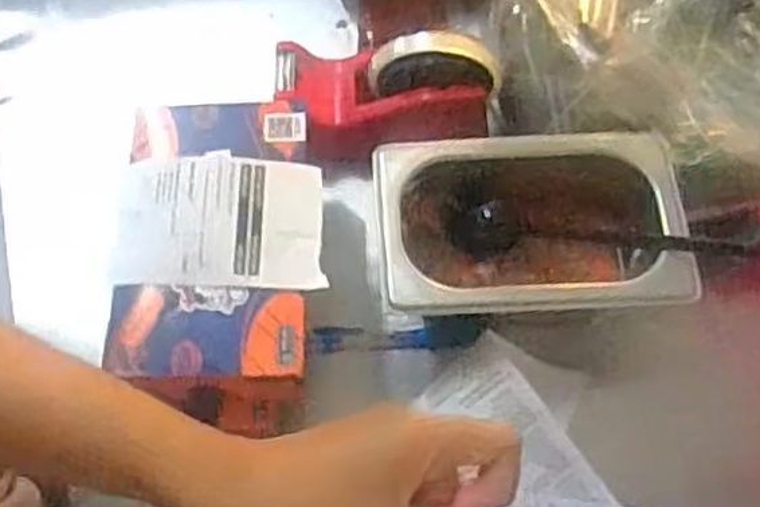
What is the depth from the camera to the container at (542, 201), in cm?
54.7
